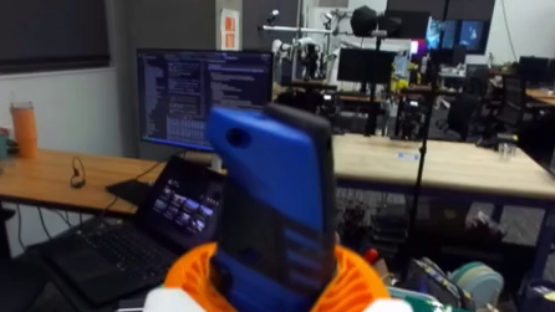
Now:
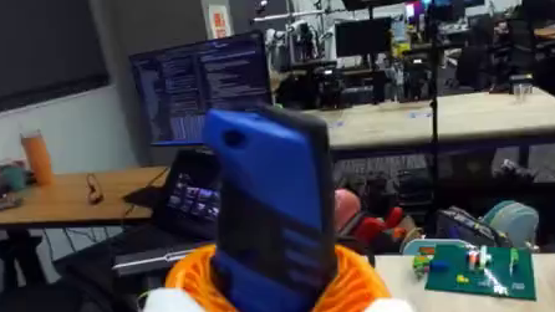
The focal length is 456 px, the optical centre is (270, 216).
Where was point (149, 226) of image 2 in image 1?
[130, 226]
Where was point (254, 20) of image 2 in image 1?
[263, 27]
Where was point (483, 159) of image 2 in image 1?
[459, 208]
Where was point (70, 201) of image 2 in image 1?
[51, 181]
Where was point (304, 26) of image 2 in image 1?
[311, 46]
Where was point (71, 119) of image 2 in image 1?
[64, 95]
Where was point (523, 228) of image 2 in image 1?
[487, 291]
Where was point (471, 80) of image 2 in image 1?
[460, 125]
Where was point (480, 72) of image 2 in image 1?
[471, 120]
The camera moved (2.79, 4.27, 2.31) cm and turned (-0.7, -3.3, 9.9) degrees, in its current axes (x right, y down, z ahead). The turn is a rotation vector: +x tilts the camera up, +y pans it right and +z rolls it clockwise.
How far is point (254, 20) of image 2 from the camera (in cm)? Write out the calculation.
In image 1: (263, 27)
Lens distortion: small
Corrected for the turn = (263, 27) rotated by (0.7, 3.3, -9.9) degrees = (256, 22)
Shift in x = 256 - 254 = 2 px, too small to triangulate
Depth ≈ 556.4 cm
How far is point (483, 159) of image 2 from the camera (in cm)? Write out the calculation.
In image 1: (459, 208)
Lens distortion: small
Corrected for the turn = (459, 208) rotated by (0.7, 3.3, -9.9) degrees = (486, 167)
Shift in y = 167 - 159 = 8 px, too small to triangulate
Depth ≈ 280.6 cm
